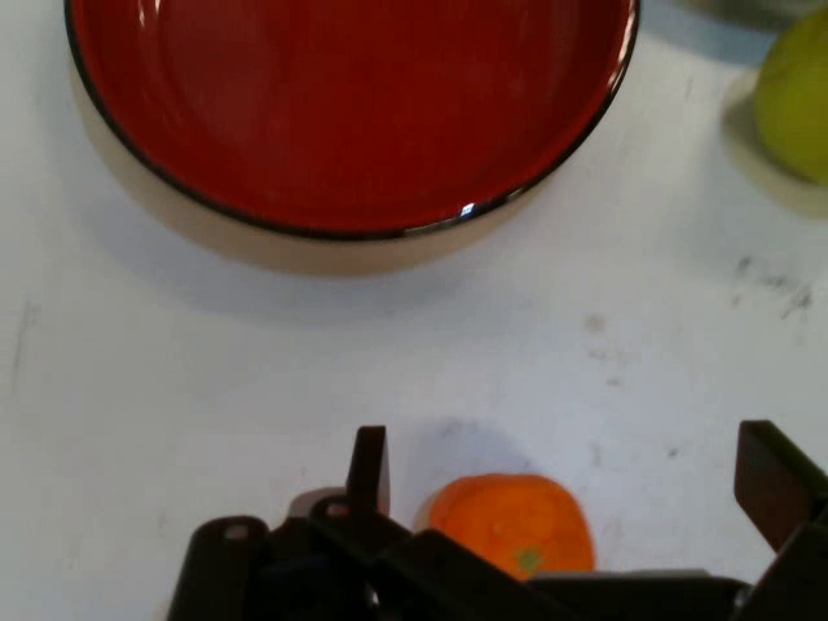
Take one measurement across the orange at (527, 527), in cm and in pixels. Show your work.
Physical span ≈ 5.7 cm
Edge pixels: (427, 527), (588, 527)
Span in the image = 588 - 427 = 161 px
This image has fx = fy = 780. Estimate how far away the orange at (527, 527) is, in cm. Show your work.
Depth = focal length × physical span / span in the image = 780 × 5.7 / 161 = 27.6 cm
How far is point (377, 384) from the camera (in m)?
0.327
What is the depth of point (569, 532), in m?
0.268
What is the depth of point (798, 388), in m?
0.332
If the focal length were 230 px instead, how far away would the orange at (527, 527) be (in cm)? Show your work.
Depth = focal length × physical span / span in the image = 230 × 5.7 / 161 = 8.1 cm
